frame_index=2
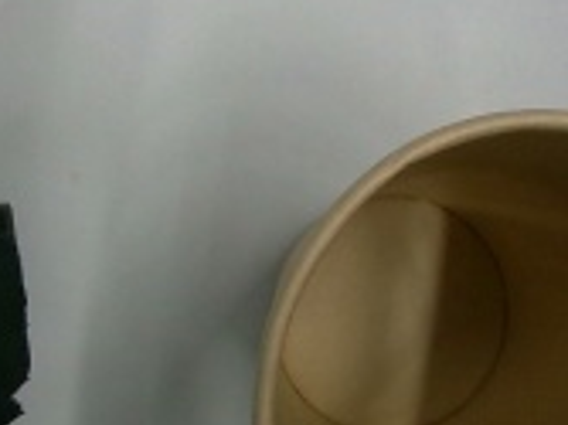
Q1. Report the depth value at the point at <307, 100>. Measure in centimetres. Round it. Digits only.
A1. 17

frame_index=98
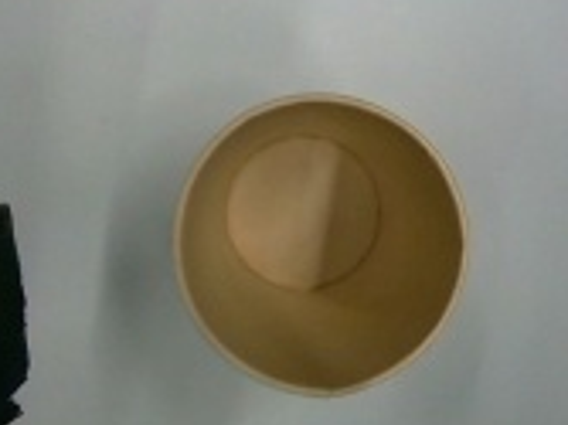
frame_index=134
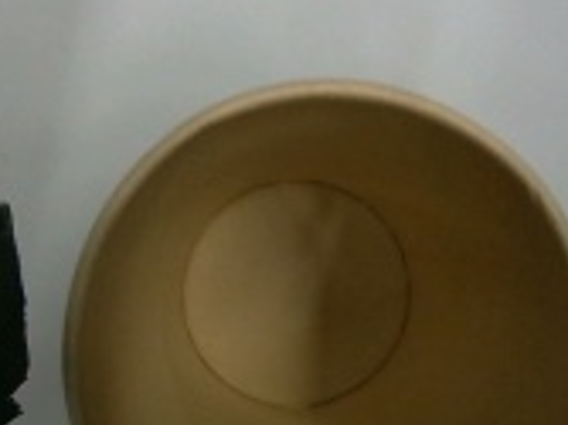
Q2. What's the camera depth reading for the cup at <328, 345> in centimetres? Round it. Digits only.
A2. 18

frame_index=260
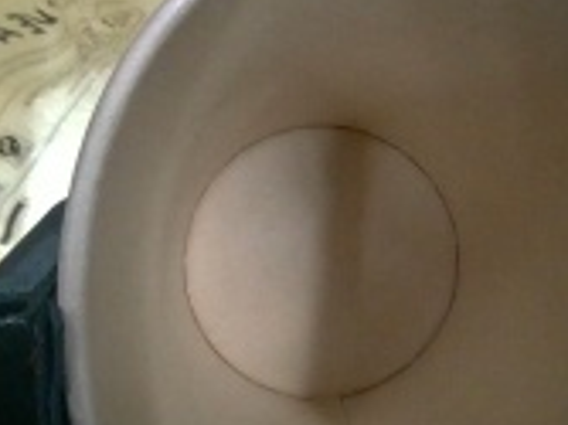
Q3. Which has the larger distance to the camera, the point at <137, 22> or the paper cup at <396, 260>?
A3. point at <137, 22>

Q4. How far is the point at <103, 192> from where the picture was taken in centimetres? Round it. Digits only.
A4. 7

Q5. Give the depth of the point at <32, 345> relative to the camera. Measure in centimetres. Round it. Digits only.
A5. 7

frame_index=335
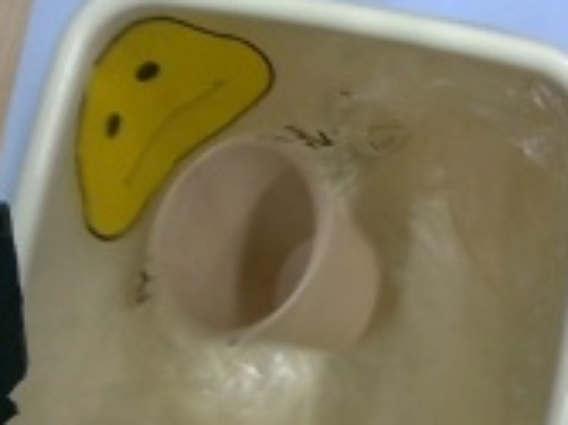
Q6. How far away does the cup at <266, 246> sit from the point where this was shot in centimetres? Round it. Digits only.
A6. 33

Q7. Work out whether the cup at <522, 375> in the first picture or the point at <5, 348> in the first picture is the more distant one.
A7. cup at <522, 375> in the first picture

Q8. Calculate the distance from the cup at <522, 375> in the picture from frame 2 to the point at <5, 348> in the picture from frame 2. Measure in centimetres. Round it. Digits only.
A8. 11

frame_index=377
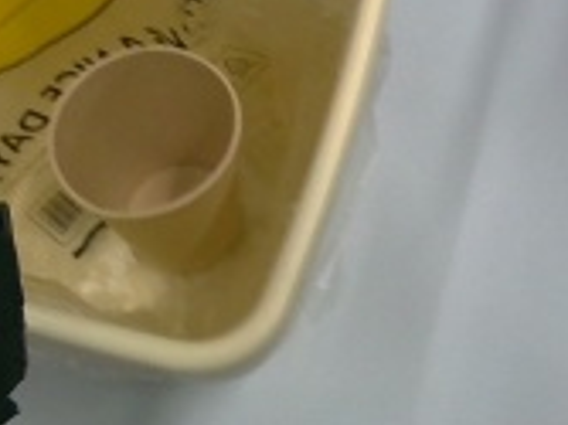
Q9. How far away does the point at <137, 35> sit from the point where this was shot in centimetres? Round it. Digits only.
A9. 32

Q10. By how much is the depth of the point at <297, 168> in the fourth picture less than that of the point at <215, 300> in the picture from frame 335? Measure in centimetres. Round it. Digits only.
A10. 19

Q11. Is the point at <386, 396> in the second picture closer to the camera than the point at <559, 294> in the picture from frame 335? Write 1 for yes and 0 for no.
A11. 0

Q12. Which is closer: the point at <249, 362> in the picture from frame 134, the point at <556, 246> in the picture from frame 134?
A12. point at <556, 246> in the picture from frame 134

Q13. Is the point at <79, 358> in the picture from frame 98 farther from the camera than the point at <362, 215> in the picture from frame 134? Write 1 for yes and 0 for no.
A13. 1

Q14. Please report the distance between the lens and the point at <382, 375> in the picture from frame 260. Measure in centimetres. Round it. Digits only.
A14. 14

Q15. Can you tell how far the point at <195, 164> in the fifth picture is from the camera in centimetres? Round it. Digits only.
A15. 28

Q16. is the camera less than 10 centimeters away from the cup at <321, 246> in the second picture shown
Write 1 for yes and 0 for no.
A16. 0

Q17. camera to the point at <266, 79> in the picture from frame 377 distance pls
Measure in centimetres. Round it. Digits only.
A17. 33

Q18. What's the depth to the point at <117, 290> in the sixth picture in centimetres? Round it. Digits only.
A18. 35

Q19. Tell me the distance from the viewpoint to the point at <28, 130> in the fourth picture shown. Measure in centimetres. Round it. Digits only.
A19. 34

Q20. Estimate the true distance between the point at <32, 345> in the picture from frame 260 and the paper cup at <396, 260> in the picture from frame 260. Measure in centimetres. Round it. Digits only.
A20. 9

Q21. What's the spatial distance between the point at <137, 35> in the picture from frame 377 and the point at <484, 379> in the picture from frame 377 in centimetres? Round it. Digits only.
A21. 22

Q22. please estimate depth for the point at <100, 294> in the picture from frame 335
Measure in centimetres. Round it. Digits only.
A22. 26

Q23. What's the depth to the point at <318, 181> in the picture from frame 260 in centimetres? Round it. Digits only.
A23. 14

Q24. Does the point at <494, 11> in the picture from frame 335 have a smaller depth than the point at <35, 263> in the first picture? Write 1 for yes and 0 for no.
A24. 0

